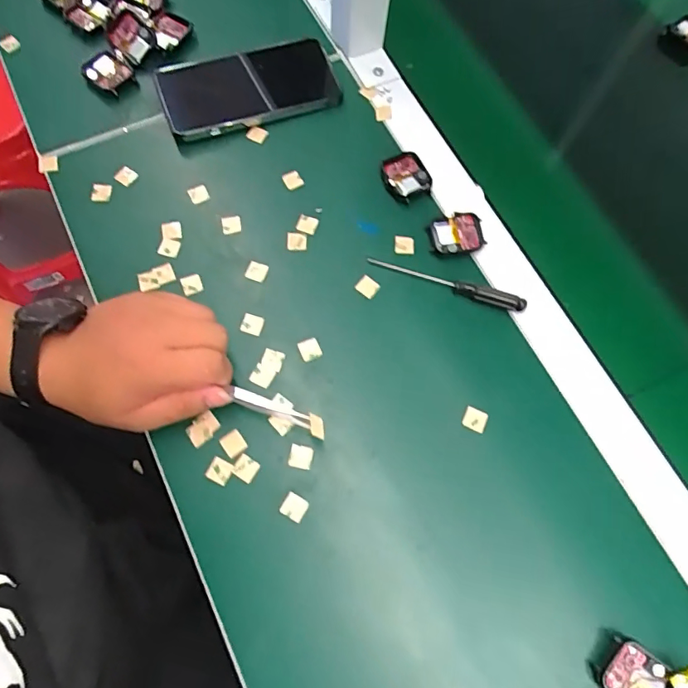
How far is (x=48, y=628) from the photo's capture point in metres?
0.292

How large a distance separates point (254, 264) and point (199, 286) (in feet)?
0.158

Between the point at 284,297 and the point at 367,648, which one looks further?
the point at 284,297

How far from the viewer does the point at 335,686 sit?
0.327 meters

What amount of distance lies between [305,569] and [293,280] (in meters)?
0.224

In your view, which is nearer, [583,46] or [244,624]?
[244,624]

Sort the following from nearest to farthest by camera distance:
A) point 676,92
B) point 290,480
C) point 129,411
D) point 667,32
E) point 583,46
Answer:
point 129,411, point 290,480, point 667,32, point 676,92, point 583,46

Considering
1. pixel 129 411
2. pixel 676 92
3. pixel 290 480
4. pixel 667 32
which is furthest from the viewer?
pixel 676 92

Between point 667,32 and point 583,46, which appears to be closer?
point 667,32

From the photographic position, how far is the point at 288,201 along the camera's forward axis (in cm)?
43.3

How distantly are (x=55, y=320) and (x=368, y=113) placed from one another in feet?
1.093

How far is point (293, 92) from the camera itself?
1.512 feet

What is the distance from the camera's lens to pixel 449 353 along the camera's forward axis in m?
0.393

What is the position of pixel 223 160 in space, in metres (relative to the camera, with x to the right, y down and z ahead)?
(-0.111, -0.169, 0.445)

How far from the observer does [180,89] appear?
45.0 centimetres

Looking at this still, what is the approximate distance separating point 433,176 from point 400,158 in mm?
33

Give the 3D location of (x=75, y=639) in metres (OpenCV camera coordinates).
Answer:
(-0.174, 0.191, 0.314)

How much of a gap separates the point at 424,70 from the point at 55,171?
26.90 inches

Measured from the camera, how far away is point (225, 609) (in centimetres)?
33.9

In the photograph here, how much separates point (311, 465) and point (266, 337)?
106 mm

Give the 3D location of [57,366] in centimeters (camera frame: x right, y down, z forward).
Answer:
(-19.7, 1.6, 33.2)

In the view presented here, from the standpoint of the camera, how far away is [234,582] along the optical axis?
1.125 ft

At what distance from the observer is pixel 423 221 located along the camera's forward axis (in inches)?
16.62
